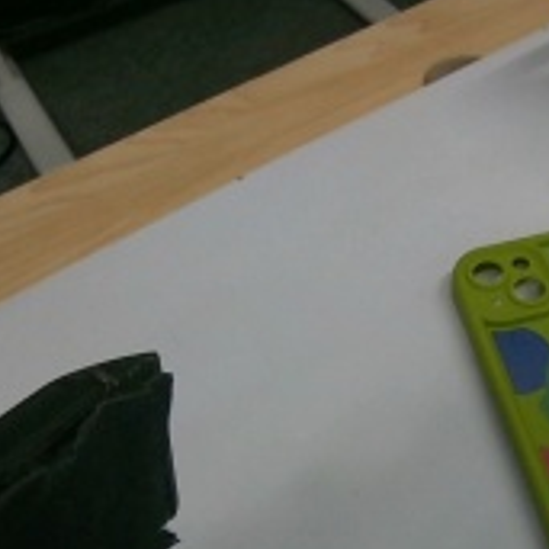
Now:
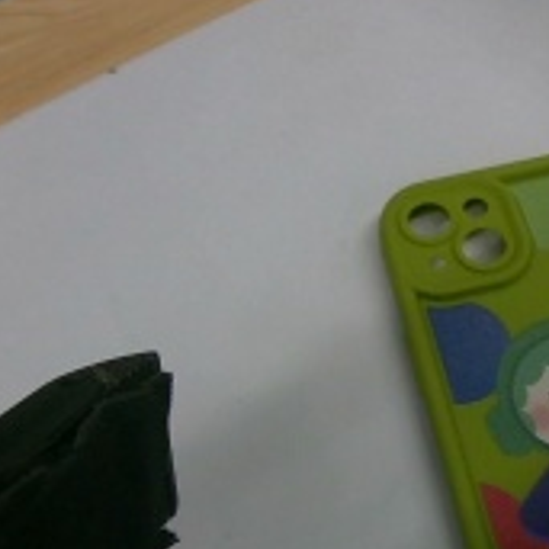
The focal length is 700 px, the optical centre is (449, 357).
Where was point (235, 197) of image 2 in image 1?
[340, 263]
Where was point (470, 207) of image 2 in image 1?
[517, 263]
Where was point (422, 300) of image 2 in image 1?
[488, 326]
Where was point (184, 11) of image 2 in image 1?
[282, 135]
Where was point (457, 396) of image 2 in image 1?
[517, 389]
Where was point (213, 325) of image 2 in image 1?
[332, 351]
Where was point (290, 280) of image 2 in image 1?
[386, 319]
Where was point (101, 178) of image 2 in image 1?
[239, 252]
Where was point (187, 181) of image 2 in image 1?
[304, 253]
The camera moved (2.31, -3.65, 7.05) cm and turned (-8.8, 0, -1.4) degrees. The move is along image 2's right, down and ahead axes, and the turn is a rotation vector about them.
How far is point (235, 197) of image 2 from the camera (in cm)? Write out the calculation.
In image 1: (340, 263)
Lens distortion: small
Without the rotation = (340, 263) rotated by (8.8, 0, 1.4) degrees = (340, 148)
Shift in x = 340 - 235 = 105 px
Pixels from centre = 340 - 449 = -109 px
Depth = (focal length * move right - pixels from centre * move ahead) / shift = (700 * 2.31 - (-109) * 7.05) / 105 = (1617 - (-768.45)) / 105 = 2385.45 / 105 = 22.7 cm
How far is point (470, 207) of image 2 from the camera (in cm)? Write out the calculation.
In image 1: (517, 263)
Lens distortion: small
Without the rotation = (517, 263) rotated by (8.8, 0, 1.4) degrees = (523, 152)
Shift in y = 152 - 207 = -55 px
Pixels from centre = 152 - 357 = -205 px
Depth = (focal length * move down - pixels from centre * move ahead) / shift = (700 * (-3.65) - (-205) * 7.05) / (-55) = (-2555 - (-1445.25)) / (-55) = -1109.75 / (-55) = 20.2 cm
